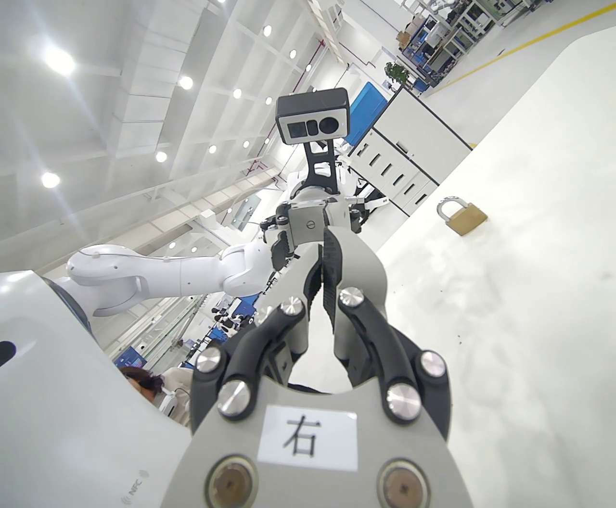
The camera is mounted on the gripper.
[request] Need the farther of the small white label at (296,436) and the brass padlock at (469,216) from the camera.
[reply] brass padlock
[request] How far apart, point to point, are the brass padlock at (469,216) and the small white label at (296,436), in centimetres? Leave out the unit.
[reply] 35.6
